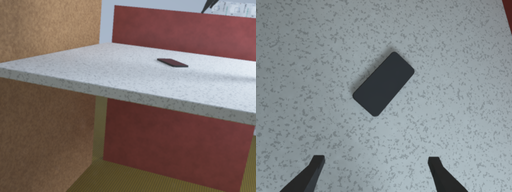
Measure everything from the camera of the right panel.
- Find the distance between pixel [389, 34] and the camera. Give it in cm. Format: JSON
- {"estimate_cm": 40.2}
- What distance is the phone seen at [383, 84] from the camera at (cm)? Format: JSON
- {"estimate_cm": 37.0}
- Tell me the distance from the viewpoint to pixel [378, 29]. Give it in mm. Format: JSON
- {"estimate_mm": 397}
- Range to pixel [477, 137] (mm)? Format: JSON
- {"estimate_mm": 419}
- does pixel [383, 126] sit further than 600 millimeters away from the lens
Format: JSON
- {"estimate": false}
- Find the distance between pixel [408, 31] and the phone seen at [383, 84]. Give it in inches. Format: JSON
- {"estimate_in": 6.1}
